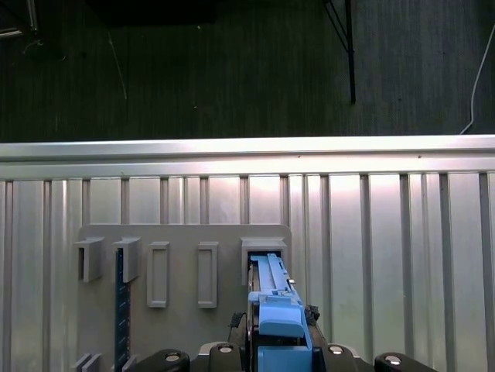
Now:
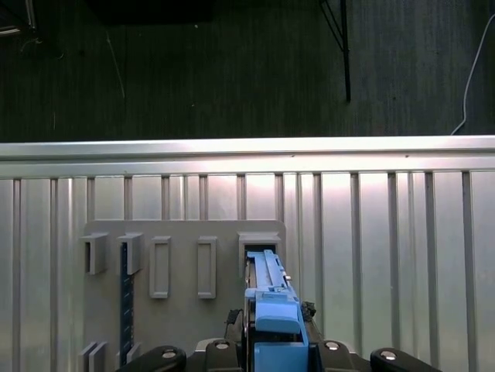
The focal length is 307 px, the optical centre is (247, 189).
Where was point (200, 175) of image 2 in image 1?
[201, 177]
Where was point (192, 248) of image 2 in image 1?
[193, 254]
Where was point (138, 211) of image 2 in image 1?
[135, 214]
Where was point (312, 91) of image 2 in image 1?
[316, 93]
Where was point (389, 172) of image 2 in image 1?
[401, 173]
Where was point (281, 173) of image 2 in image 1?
[287, 175]
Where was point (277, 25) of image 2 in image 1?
[280, 26]
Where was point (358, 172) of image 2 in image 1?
[368, 173]
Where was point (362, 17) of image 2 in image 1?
[366, 17]
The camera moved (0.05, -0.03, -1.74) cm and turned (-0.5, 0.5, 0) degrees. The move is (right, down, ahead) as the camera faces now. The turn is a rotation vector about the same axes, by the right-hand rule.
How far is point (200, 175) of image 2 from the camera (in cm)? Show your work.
Match in image 1: (201, 177)
Lens distortion: small
Without the rotation = (201, 177) rotated by (0.5, -0.5, 0) degrees = (198, 174)
Shift in x = 198 - 200 = -2 px, too small to triangulate
Estimated depth ≈ 32.1 cm
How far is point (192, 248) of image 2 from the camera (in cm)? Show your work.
Match in image 1: (193, 254)
Lens distortion: small
Without the rotation = (193, 254) rotated by (0.5, -0.5, 0) degrees = (190, 251)
Shift in y = 251 - 248 = 3 px, too small to triangulate
Estimated depth ≈ 30.7 cm
